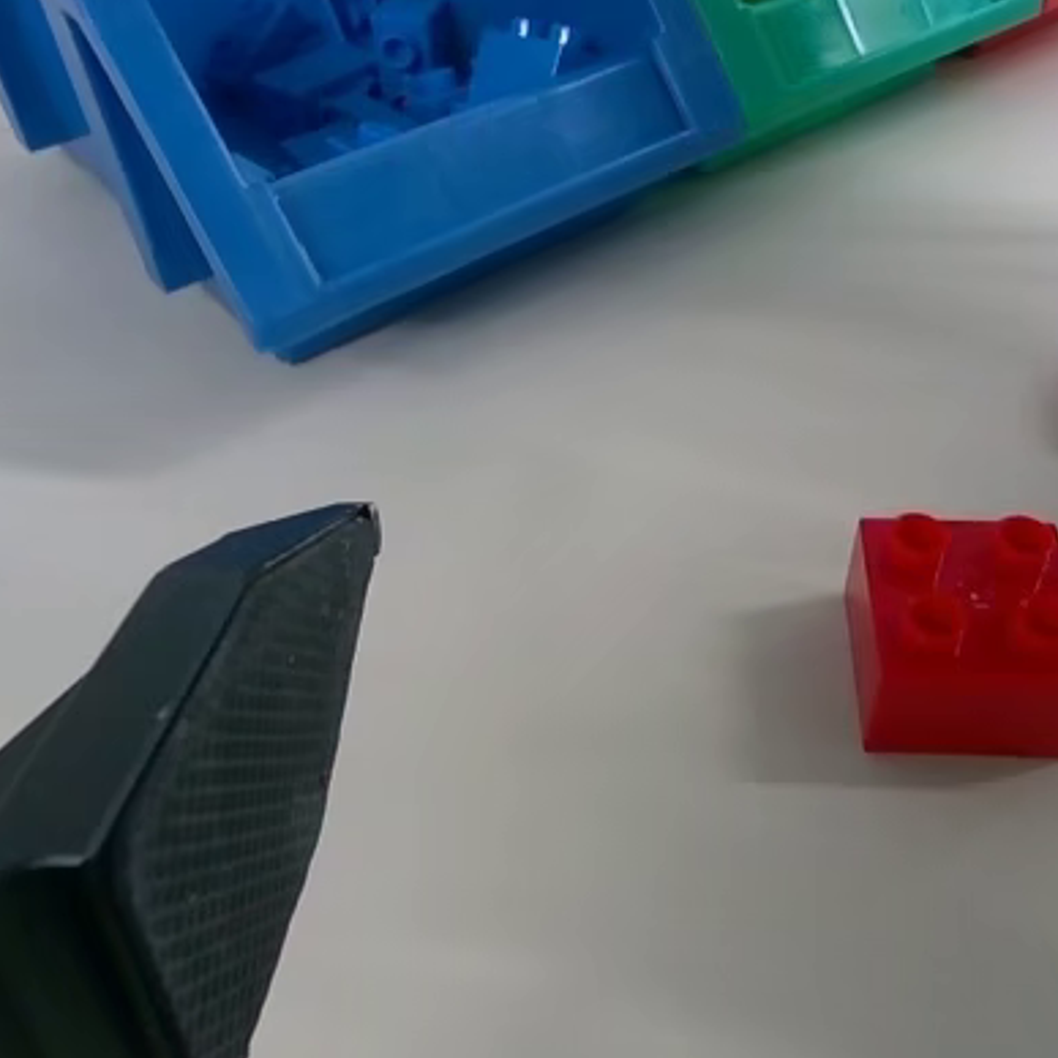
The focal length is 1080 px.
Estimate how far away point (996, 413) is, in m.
0.218
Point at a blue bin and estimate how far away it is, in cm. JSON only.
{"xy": [355, 61], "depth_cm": 29.5}
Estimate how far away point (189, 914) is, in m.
0.063
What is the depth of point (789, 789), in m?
0.156
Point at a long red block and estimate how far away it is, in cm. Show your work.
Pixel: (974, 653)
Edges: (972, 752), (977, 521)
Size in the image = sqrt((977 - 972)^2 + (752 - 521)^2) = 231 px
Physical size ≈ 3.6 cm
Depth = focal length * physical size / size in the image = 1080 * 3.6 / 231 = 16.8 cm
